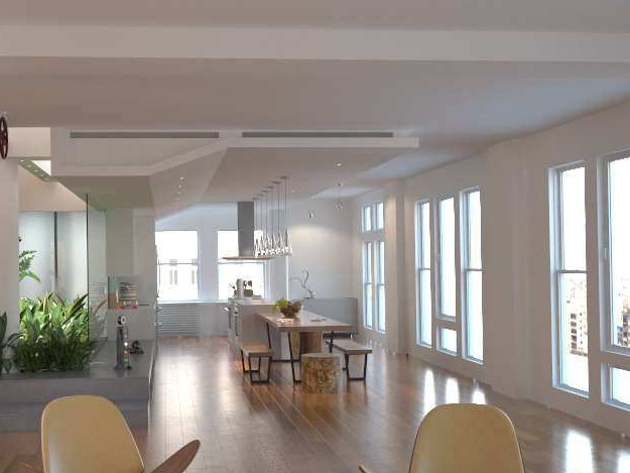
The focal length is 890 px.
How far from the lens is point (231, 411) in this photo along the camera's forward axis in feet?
28.5

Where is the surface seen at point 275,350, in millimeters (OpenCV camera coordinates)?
(-591, 1703, 13324)

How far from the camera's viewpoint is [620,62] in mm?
5499

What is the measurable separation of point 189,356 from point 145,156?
6.27 meters

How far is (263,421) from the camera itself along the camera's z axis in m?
8.18

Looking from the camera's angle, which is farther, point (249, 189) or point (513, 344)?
point (249, 189)

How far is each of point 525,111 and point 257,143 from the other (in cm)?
239

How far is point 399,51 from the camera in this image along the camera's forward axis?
5275 millimetres

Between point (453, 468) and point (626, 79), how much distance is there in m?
3.42

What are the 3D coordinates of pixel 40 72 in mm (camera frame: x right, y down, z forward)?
(-1656, -993, 5325)

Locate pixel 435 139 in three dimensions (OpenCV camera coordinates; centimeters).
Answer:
(125, -100, 940)

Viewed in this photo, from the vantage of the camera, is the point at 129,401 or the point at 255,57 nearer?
the point at 255,57

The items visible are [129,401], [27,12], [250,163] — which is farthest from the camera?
[250,163]

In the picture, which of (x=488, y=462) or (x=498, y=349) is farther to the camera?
(x=498, y=349)

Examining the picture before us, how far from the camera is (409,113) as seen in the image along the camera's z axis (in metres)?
7.69

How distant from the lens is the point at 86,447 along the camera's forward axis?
4.69m

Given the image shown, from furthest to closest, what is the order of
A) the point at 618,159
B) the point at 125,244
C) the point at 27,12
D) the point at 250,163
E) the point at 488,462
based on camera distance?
the point at 125,244
the point at 250,163
the point at 618,159
the point at 27,12
the point at 488,462

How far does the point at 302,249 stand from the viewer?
1782 cm

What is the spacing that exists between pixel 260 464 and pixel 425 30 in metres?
3.23

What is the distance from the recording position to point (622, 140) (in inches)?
295

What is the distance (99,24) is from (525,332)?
6036 millimetres

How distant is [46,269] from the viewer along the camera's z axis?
13226 mm

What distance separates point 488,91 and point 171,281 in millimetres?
12165
